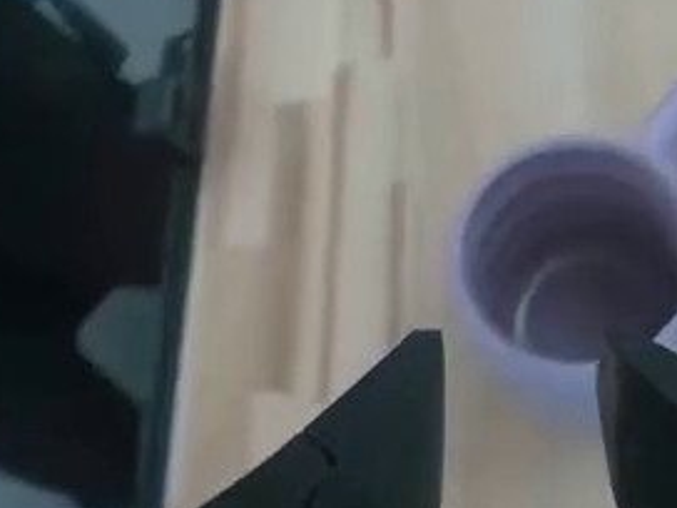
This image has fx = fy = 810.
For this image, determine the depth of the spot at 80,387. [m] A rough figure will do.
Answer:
0.97 m
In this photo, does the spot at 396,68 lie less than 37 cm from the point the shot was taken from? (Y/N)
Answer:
N
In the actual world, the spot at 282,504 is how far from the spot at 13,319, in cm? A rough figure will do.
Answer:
97 cm
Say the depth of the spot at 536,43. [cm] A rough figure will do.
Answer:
38 cm
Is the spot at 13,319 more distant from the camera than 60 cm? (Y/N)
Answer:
Y
